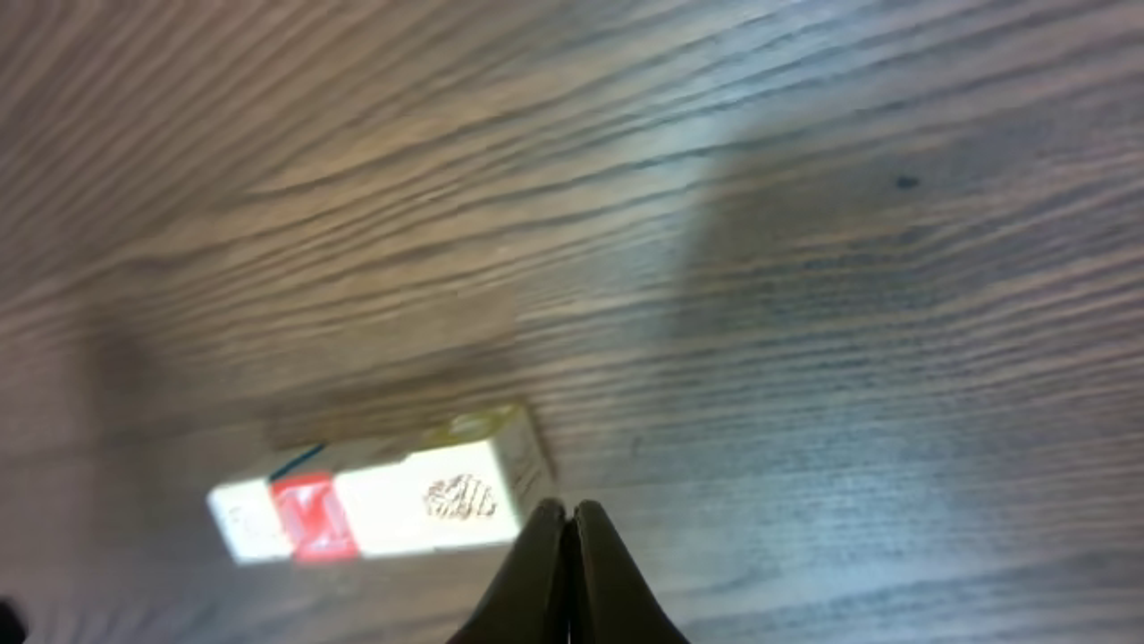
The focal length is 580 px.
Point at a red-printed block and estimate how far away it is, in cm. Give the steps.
Pixel: (308, 503)
Opposite edges: (298, 476), (328, 560)
Span in the image = √((328 − 298)² + (560 − 476)²) = 89 px
Real span ≈ 3.0 cm
Depth = focal length × real span ÷ span in the image = 580 × 3.0 ÷ 89 = 19.6 cm
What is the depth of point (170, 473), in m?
0.259
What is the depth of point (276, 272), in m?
0.209
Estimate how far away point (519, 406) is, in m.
0.187
